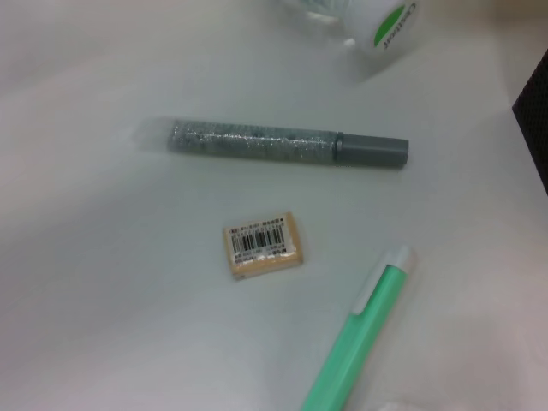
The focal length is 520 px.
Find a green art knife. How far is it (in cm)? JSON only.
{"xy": [360, 338], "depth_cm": 20.3}
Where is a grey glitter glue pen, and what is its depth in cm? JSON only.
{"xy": [287, 144], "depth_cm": 23.8}
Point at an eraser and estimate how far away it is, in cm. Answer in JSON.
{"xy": [263, 245], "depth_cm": 22.0}
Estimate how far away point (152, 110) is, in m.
0.263
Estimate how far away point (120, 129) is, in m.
0.260
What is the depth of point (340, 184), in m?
0.240
